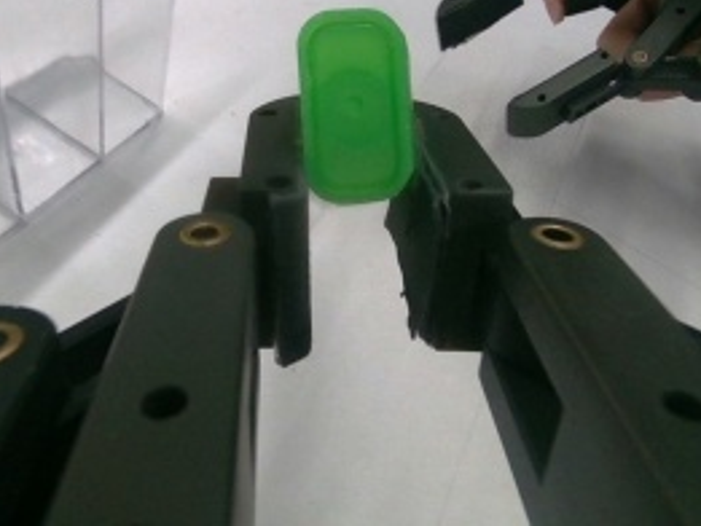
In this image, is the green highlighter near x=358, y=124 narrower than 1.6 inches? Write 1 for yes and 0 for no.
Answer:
1
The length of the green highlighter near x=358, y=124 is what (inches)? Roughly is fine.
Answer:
About 1 inch.
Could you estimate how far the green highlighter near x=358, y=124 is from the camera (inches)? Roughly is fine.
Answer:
About 4 inches.
